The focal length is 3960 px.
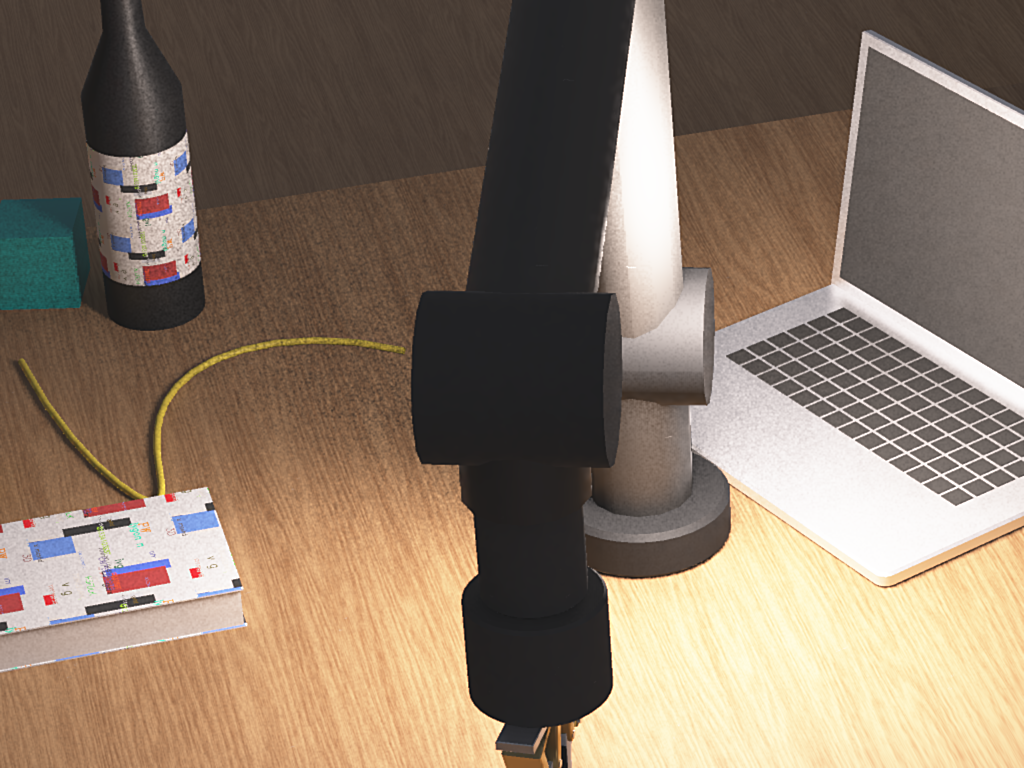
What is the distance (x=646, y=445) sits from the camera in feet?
8.79

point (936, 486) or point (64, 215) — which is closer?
point (936, 486)

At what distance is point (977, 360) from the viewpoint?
9.472 feet

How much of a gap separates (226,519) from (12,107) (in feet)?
7.43

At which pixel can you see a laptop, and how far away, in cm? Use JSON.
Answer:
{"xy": [894, 340], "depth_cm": 293.3}

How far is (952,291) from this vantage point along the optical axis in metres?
2.90

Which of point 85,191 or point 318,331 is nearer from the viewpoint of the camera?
point 318,331

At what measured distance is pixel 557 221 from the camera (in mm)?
2148

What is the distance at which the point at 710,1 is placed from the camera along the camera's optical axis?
5127mm

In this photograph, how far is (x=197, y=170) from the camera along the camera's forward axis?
480.3 centimetres

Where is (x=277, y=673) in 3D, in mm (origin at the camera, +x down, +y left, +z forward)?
(192, 156, 2633)

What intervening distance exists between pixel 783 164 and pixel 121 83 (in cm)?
57.9

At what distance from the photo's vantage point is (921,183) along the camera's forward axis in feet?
9.52

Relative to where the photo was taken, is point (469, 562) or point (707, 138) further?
point (707, 138)

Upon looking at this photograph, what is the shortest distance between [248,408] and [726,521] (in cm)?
40.4

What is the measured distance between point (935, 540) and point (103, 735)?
0.58 metres

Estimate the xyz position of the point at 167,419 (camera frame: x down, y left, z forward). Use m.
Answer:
(0.026, 0.254, 2.920)

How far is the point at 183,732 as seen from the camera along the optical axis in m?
2.58
